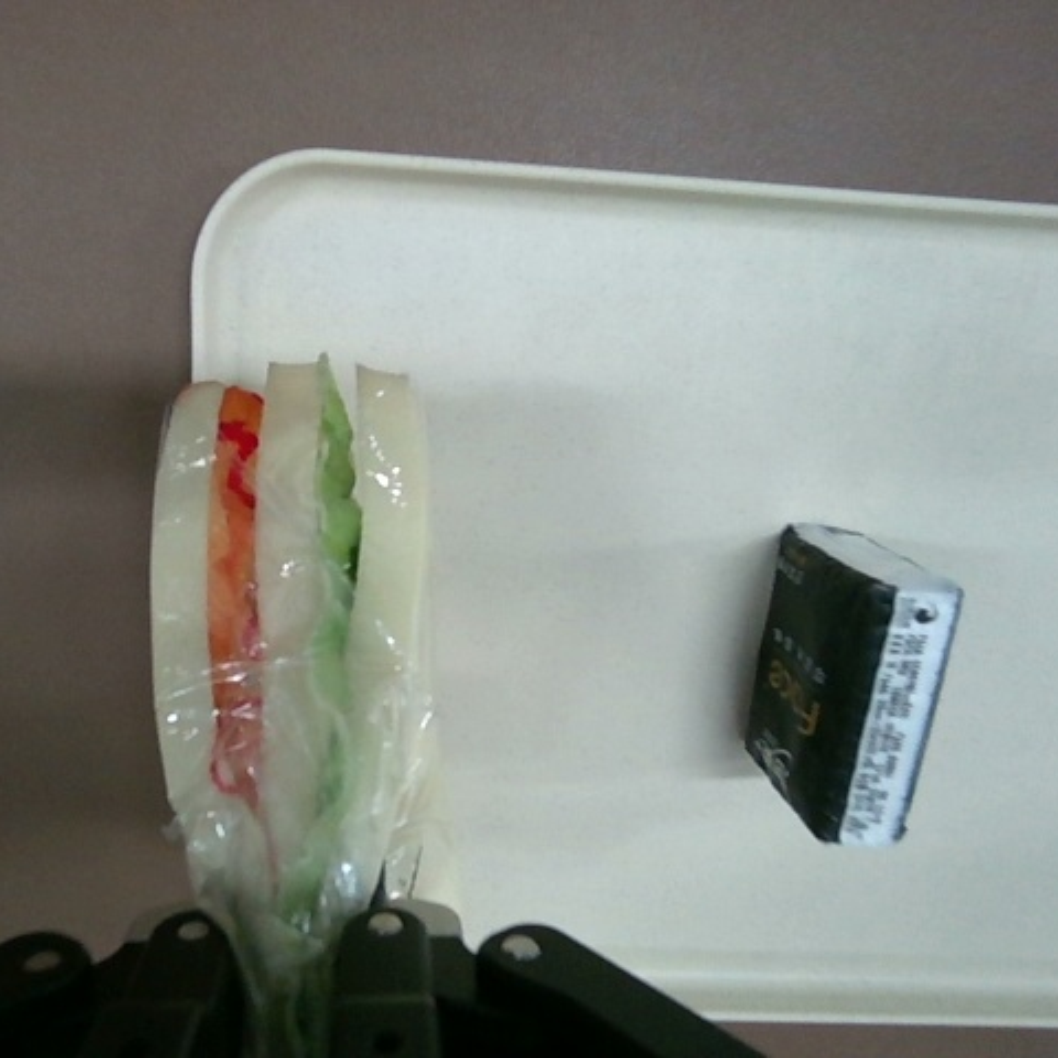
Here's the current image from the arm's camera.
Starting at the camera, which would the arm touch after the longer straight move, the small dark packet located at [847, 682] or the wrapped sandwich? The small dark packet
In a depth map coloured red for near and blue for far, would the wrapped sandwich be redder than the small dark packet located at [847, 682]? Yes
Suppose the wrapped sandwich is moved to where the small dark packet located at [847, 682] now sits. Which way does it go in the image, left or right? Right
Suppose the wrapped sandwich and the small dark packet located at [847, 682] swapped positions. From the camera's view, which side of the wrapped sandwich would the small dark packet located at [847, 682] sit on, left or right? Left
